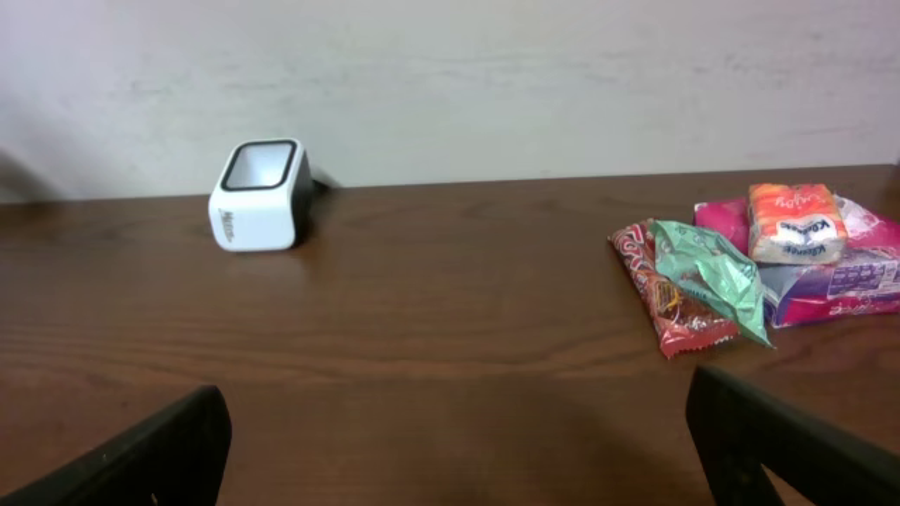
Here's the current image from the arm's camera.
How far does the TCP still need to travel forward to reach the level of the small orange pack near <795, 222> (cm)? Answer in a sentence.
Projected onto the approach axis, the distance from the fingertips to the small orange pack near <795, 222> comes to 23.2 centimeters.
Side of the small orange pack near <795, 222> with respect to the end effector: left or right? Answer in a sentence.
The side of the gripper that the small orange pack near <795, 222> is on is the right.
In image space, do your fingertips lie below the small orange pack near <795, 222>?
Yes.
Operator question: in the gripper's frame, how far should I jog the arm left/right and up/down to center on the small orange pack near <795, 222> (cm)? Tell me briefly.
You'd move 24.8 centimeters right and 4.4 centimeters down.
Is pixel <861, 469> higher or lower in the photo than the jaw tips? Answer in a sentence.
In the photo, pixel <861, 469> appears lower than the jaw tips.
